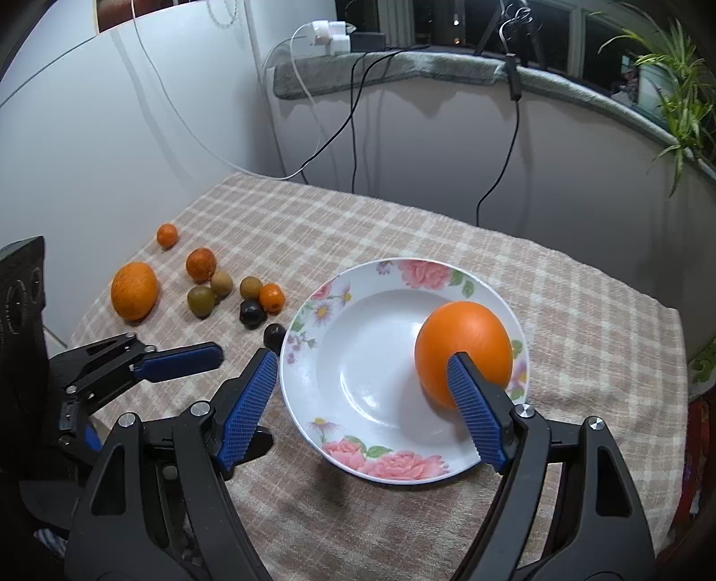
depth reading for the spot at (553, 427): 6.2 cm
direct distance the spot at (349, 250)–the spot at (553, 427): 26.9 cm
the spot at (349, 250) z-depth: 30.7 cm
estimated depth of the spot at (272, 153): 58.8 cm
